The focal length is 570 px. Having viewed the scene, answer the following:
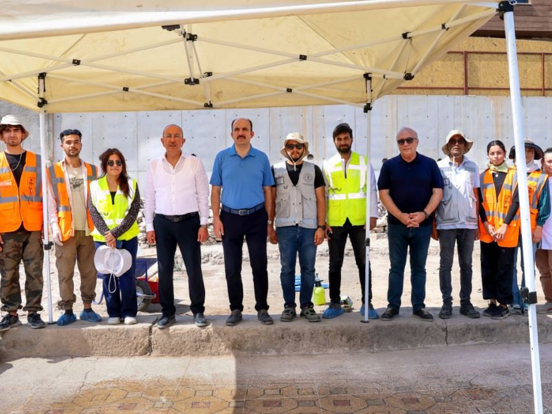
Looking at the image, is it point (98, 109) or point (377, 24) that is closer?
point (377, 24)

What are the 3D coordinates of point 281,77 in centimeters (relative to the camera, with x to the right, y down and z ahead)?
(5, -126, 557)

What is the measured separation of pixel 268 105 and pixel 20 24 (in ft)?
10.4

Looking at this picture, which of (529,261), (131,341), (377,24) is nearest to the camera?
(529,261)

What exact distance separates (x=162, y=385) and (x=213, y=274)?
5354 mm

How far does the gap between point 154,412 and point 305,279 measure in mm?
1978

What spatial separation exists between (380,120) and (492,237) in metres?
11.7

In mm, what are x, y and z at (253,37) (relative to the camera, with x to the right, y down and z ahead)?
(-186, -1456, 4938)

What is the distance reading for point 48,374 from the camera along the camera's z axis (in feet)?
16.4

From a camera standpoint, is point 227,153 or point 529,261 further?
point 227,153

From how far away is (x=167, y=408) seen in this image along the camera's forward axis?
4.20 m

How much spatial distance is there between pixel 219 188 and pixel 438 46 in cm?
236

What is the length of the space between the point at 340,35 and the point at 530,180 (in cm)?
244

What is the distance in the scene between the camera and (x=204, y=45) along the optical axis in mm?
5142

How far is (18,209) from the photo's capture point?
5.50 m

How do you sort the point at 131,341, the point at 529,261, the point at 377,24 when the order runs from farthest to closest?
the point at 131,341 → the point at 377,24 → the point at 529,261

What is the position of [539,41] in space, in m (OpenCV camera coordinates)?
(8.41, -5.28, 17.79)

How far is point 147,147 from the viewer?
16.1m

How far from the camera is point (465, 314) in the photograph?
5633mm

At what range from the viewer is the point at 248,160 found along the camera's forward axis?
17.8 ft

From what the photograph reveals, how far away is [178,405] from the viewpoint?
4247 mm

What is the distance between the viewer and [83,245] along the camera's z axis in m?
5.77

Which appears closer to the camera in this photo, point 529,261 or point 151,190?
point 529,261
